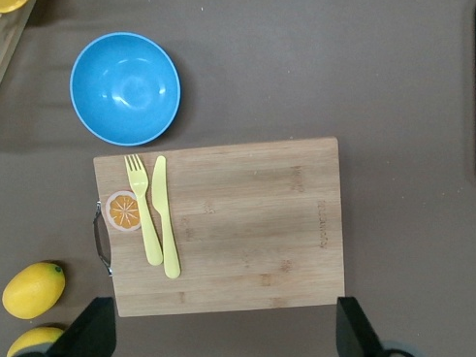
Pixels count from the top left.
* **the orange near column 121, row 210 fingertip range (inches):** 15.2
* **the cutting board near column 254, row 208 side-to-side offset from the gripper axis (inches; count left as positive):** -0.6
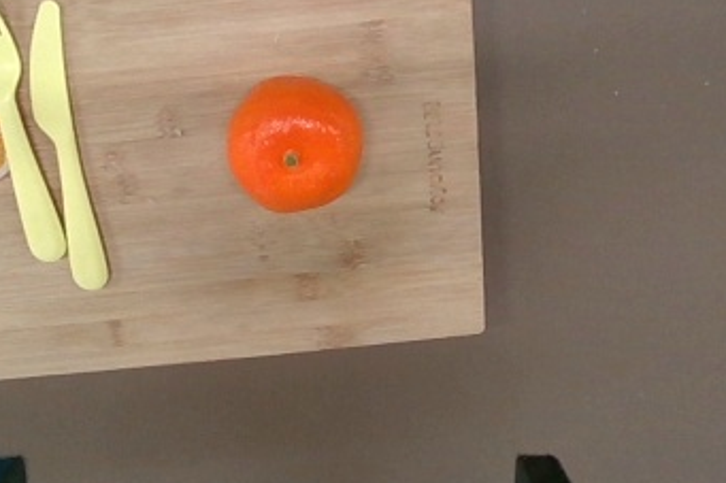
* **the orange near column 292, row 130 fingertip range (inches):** 10.7
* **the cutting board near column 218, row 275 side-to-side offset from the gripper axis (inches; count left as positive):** 2.2
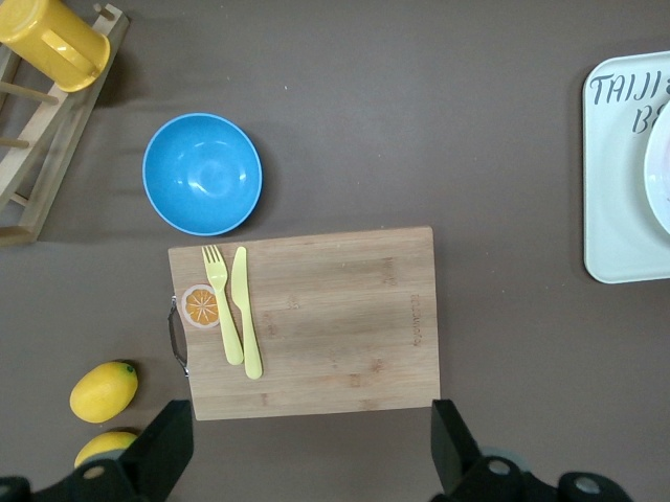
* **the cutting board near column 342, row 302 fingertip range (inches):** 13.6
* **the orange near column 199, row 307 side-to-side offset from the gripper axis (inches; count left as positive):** 6.5
